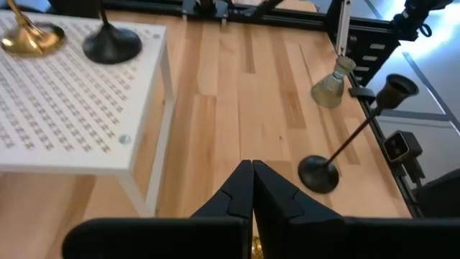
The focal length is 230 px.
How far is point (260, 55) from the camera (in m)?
0.60
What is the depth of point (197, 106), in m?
0.47
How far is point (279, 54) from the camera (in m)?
0.61
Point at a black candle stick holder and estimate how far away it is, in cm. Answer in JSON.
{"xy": [318, 173], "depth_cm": 38.8}
